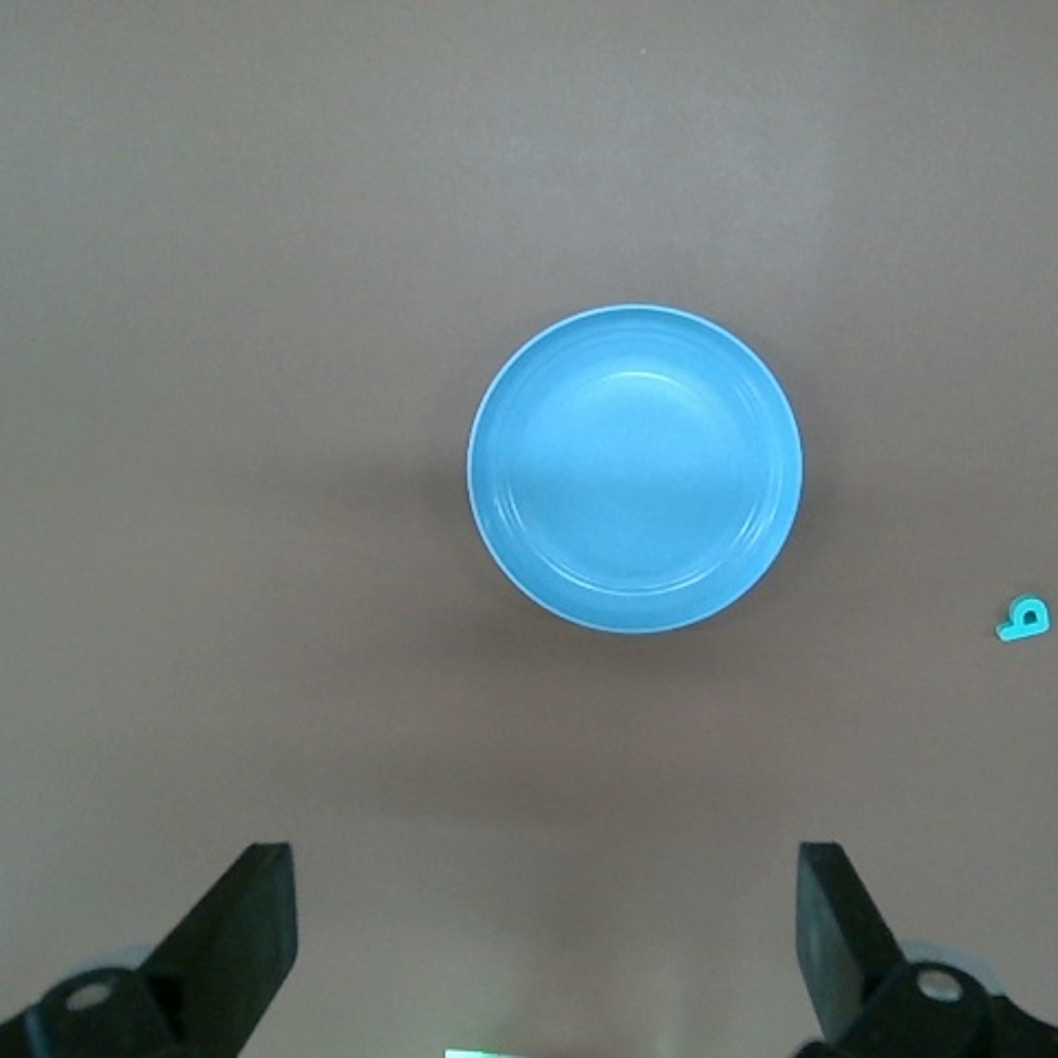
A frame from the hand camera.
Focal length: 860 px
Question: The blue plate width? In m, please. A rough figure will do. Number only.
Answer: 0.20

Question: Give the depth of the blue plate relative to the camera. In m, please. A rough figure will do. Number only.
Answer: 0.52

